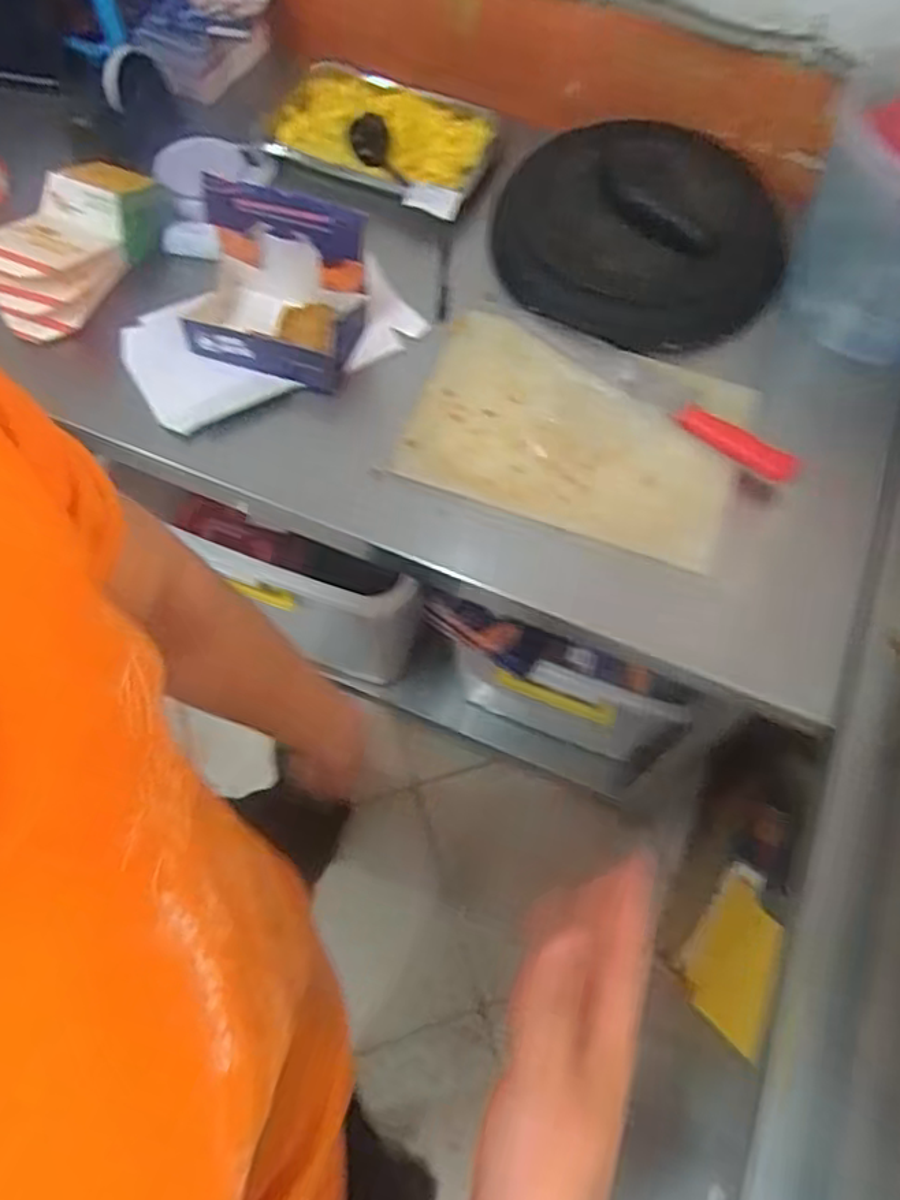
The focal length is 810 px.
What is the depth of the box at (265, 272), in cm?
86.5
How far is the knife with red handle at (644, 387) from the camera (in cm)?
90.7
